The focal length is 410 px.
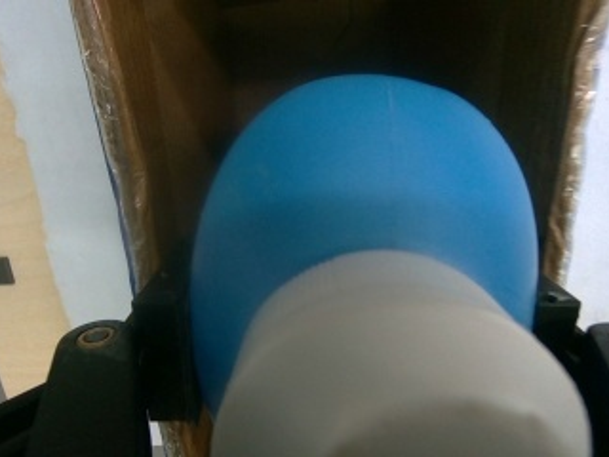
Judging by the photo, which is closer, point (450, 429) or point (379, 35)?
point (450, 429)

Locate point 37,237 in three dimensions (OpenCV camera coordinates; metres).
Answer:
(-0.188, 0.006, 0.284)

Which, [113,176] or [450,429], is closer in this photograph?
[450,429]

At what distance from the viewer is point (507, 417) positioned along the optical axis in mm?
51

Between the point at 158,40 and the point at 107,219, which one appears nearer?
the point at 158,40

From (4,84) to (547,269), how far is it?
291mm

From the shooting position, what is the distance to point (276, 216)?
81mm

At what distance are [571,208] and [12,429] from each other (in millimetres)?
120

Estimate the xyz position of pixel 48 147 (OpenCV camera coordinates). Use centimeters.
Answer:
(-15.9, -5.0, 25.1)

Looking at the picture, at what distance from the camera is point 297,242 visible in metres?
0.079

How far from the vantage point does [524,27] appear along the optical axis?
0.319 ft

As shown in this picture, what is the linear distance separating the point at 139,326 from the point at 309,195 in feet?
0.148

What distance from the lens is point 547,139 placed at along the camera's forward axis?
91 millimetres

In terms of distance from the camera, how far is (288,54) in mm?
231

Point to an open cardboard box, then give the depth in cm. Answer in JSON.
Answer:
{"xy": [126, 172], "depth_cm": 8.8}

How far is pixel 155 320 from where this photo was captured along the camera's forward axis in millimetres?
85

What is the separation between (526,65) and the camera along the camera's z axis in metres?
0.097
